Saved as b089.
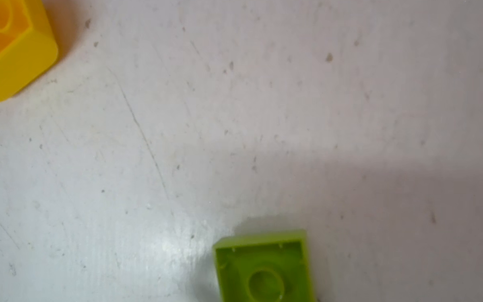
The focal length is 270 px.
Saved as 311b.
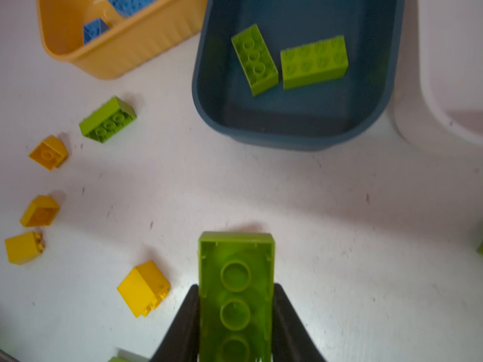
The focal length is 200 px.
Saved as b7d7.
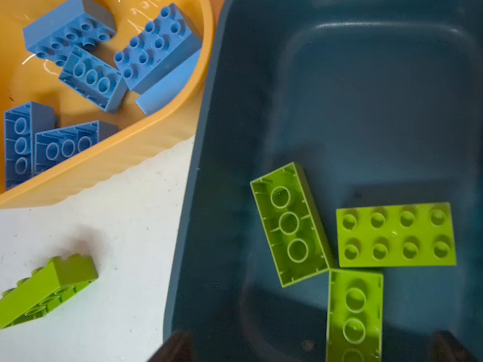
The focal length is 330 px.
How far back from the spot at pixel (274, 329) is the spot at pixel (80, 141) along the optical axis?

60 millimetres

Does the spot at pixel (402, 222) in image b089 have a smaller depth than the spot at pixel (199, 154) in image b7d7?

yes

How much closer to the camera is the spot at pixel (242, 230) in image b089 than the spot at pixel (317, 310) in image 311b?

103 millimetres

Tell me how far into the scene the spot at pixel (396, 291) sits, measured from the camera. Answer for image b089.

88 millimetres

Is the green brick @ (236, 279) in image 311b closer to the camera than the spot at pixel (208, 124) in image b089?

yes

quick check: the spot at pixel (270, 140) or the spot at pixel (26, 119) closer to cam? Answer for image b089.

the spot at pixel (270, 140)

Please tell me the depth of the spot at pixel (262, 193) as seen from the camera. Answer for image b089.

100 millimetres

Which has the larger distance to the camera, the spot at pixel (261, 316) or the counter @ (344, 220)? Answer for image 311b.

the counter @ (344, 220)

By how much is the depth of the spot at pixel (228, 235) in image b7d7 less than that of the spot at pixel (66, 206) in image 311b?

69 millimetres

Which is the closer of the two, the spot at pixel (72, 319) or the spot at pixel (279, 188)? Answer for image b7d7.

the spot at pixel (279, 188)

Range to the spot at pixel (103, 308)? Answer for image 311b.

252 millimetres

